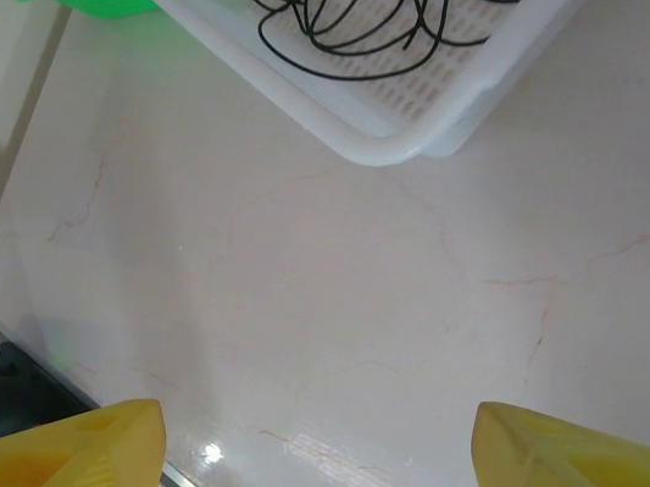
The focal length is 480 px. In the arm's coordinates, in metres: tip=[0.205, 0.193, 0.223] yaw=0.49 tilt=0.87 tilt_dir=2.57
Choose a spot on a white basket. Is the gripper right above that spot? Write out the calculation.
White basket: at (396, 109)
Spot straight below the gripper: (504, 399)
Gap right in the image ≈ -0.052 m
Gap up in the image ≈ 0.193 m
Image right, in the arm's axes = (cos(yaw), sin(yaw)) = (cos(0.49), sin(0.49)) = (0.882, 0.471)
Image up, in the arm's axes = (-sin(yaw), cos(yaw)) = (-0.471, 0.882)
Move = gap right × image right + gap up × image up = -0.052 × (0.882, 0.471) + 0.193 × (-0.471, 0.882) = (-0.137, 0.146) m
Goal = tip + move = (0.205, 0.193) + (-0.137, 0.146) = (0.068, 0.339) m
Length of the move = √((-0.137)² + 0.146²) = 0.200 m
Lined up (within 0.02 m)? 0.200 ≥ 0.02, so no
